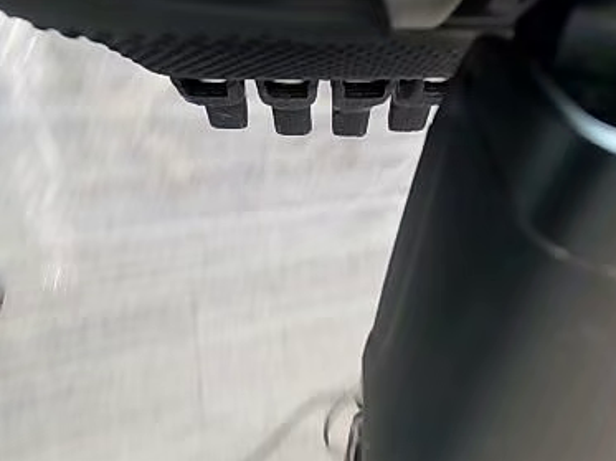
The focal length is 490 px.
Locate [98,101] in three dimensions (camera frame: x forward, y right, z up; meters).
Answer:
(0.563, -0.240, 0.148)

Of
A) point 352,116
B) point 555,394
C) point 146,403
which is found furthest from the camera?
point 146,403

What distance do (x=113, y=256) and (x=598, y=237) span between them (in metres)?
0.631

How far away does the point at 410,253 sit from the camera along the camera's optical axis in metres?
0.064

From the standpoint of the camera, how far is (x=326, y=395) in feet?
2.695

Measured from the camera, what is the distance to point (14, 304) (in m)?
0.578

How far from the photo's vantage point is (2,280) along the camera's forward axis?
0.566 meters

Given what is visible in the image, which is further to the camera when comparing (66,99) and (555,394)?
(66,99)

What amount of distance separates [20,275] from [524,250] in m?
0.634

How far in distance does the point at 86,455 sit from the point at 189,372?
16.1 cm

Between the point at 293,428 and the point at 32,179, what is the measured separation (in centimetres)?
53.7

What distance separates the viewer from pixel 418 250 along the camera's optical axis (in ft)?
0.198

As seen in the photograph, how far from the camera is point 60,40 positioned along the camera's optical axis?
53.0cm

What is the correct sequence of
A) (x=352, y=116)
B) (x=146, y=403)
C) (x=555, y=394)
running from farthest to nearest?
(x=146, y=403) → (x=352, y=116) → (x=555, y=394)

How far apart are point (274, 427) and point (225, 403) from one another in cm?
10.2

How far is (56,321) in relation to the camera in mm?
604

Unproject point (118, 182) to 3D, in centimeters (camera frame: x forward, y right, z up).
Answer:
(59.4, -22.8, 5.8)

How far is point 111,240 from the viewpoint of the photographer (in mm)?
607

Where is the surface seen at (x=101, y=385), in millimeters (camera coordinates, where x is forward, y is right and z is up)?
(649, -266, -201)

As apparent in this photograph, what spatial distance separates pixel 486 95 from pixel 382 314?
1.37 inches

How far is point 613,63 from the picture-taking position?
0.046 metres

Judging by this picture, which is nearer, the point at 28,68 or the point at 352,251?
the point at 28,68
